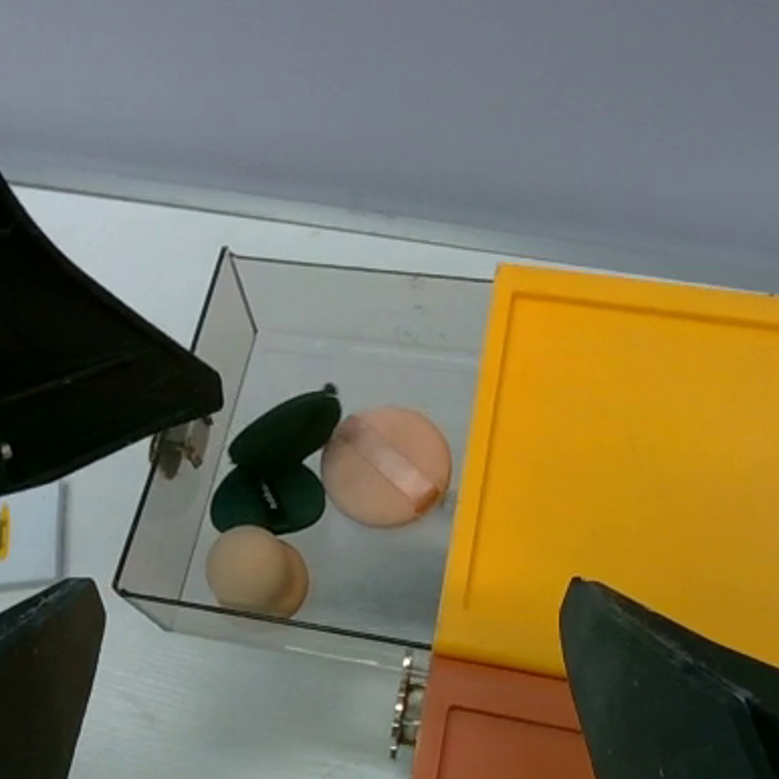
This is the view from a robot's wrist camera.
**The box at column 285, row 327 is to the right of the end effector, true? Reply YES or NO.**
NO.

**Estimate how far from the lens the box at column 285, row 327 is.**
38.9 cm.

